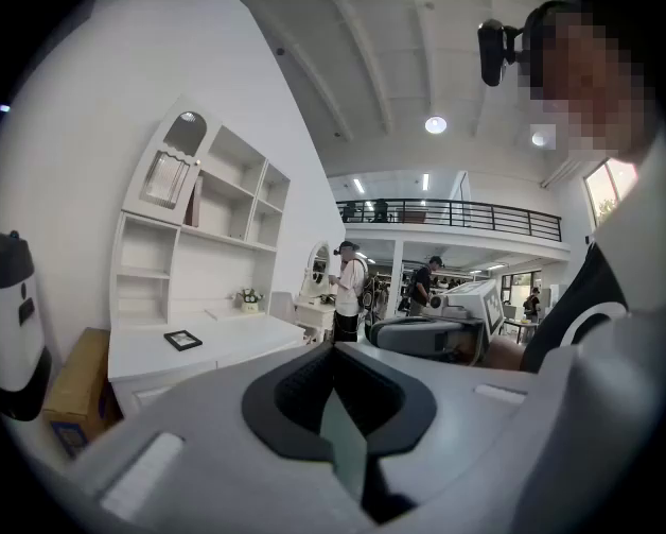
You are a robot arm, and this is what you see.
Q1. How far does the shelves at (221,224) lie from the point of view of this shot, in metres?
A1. 1.034 metres

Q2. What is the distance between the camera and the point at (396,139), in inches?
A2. 173.7 inches

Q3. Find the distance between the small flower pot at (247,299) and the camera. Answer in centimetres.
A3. 108.8 centimetres

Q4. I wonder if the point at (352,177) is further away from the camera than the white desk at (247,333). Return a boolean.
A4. True

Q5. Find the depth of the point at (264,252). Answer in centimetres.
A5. 130.7 centimetres

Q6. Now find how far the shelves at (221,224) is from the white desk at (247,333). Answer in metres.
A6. 0.813 metres

